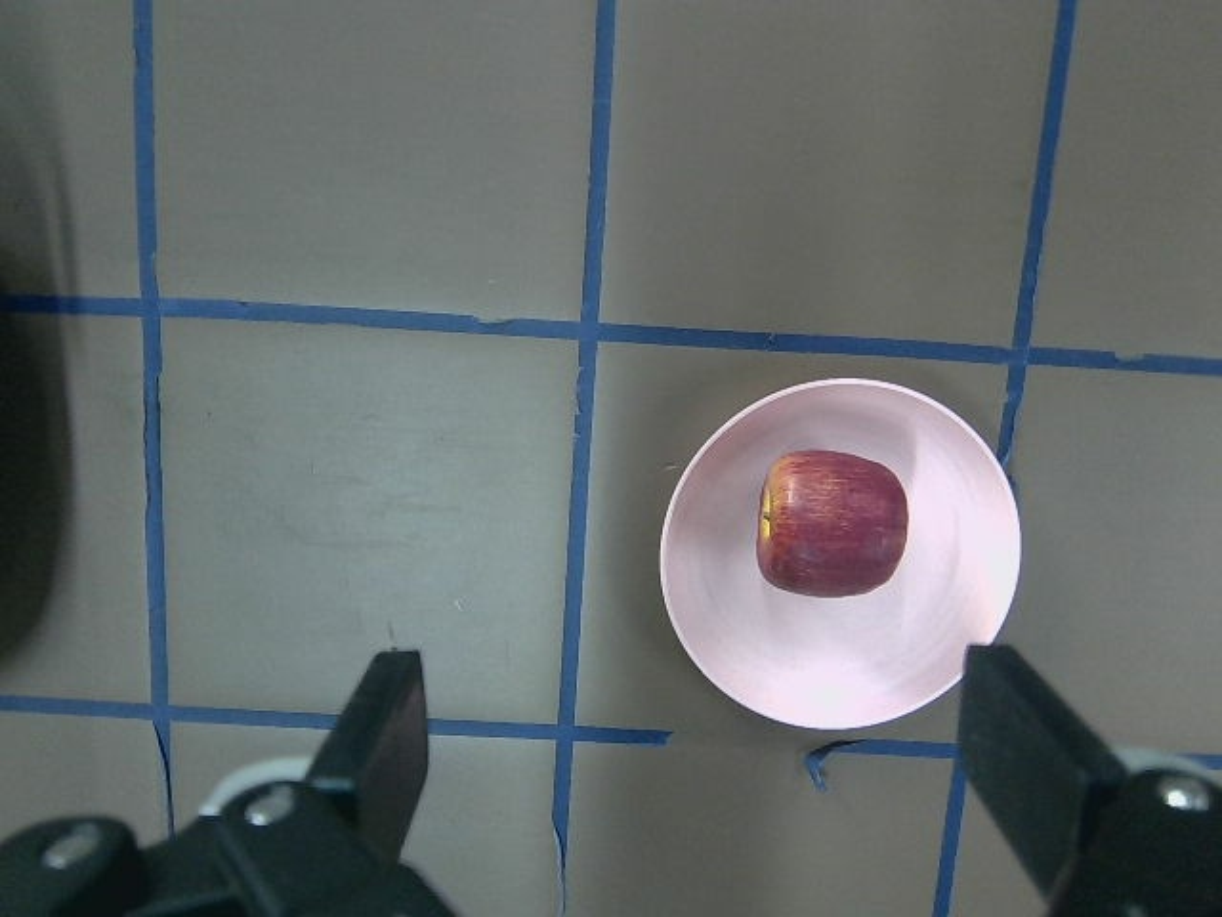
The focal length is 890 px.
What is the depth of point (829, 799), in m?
0.536
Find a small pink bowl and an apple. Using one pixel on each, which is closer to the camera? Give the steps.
Small pink bowl: pixel (821, 663), depth ~ 51.3 cm
Apple: pixel (833, 507), depth ~ 42.7 cm
Depths: 42.7 < 51.3
Closer: apple
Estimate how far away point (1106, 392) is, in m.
0.496
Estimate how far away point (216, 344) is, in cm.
48.4
